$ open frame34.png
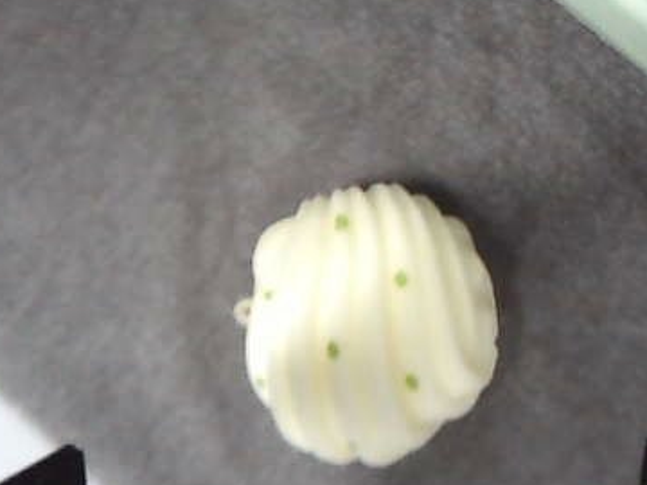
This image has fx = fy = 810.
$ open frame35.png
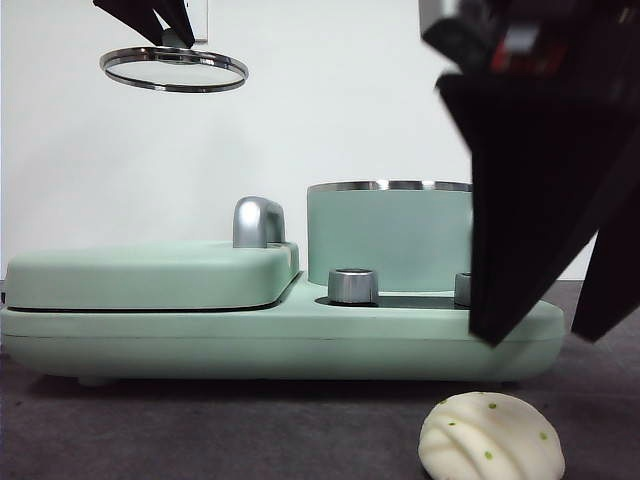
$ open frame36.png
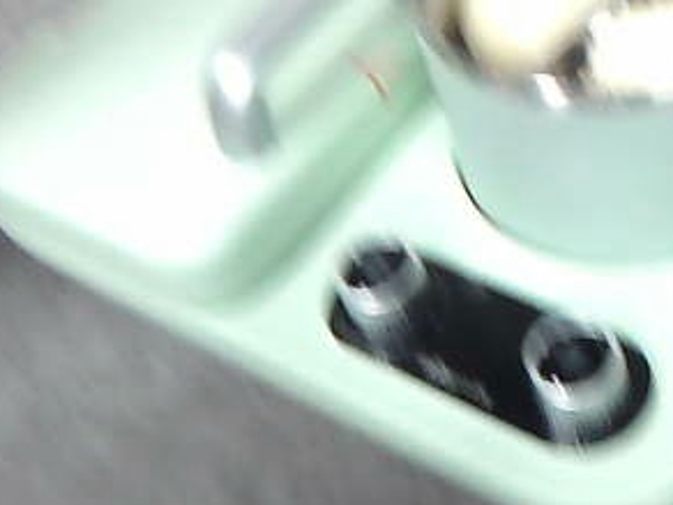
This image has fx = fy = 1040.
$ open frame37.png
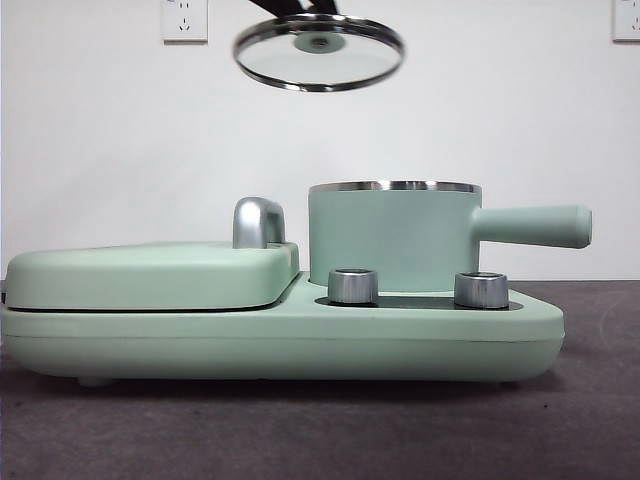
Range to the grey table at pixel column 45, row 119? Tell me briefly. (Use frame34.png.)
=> The depth is 20.0 cm.
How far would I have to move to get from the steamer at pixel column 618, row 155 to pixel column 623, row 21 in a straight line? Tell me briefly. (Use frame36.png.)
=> Looks like 7.2 cm.
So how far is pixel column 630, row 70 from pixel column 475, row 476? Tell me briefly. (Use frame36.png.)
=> 15.4 cm or so.
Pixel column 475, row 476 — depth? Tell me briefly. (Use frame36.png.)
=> I'd say 35.2 cm.
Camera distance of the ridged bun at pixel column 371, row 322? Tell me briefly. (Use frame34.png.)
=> 15.6 cm or so.
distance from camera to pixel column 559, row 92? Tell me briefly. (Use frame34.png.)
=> Close to 17.6 cm.
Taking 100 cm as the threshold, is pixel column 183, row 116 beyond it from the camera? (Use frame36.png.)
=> No
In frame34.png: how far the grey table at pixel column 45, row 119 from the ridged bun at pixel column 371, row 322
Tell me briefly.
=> roughly 9.8 cm
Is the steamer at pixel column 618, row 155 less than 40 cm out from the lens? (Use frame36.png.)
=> Yes
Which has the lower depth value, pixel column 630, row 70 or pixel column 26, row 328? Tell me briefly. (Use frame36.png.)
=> Should be pixel column 630, row 70.
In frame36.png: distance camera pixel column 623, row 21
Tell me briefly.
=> 38.1 cm, roughly.
